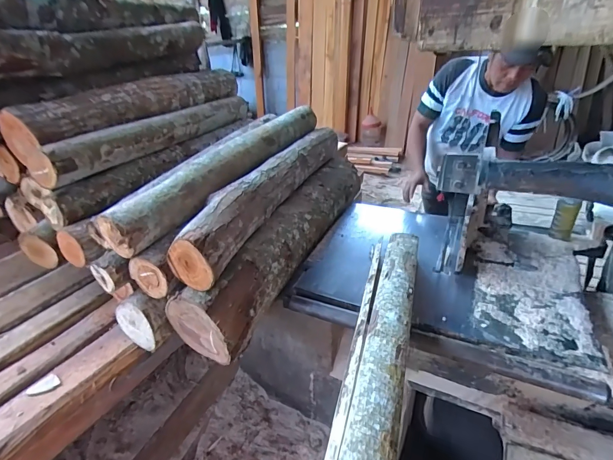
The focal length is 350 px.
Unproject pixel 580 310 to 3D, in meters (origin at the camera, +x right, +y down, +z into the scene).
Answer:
(0.710, 0.211, 0.984)

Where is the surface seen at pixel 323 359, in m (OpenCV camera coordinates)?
(0.055, 0.463, 1.253)

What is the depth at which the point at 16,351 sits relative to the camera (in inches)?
37.77

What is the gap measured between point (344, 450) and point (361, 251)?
0.760 m

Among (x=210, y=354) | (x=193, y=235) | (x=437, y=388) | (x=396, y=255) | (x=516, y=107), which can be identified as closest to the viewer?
(x=193, y=235)

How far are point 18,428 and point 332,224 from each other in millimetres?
1146

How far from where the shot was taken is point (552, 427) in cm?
96.7

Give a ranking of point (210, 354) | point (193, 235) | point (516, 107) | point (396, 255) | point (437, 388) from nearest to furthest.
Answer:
1. point (193, 235)
2. point (210, 354)
3. point (396, 255)
4. point (437, 388)
5. point (516, 107)

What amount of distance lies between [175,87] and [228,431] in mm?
1445

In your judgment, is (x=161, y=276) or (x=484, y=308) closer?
(x=161, y=276)

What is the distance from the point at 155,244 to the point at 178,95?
80.6 cm

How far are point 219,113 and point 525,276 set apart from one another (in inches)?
53.26

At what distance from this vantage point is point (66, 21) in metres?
1.154

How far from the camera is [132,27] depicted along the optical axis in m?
1.364

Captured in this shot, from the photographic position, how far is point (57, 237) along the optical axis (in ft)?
3.334

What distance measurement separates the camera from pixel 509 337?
2.959 ft

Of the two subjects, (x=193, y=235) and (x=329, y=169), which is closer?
(x=193, y=235)

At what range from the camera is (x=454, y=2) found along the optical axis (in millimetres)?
475

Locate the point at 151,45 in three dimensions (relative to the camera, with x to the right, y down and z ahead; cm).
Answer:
(-66.0, -78.1, 141.6)

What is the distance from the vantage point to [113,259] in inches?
36.79

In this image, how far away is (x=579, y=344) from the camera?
88.4 centimetres

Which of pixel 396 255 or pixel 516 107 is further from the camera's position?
pixel 516 107

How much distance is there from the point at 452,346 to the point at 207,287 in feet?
2.041
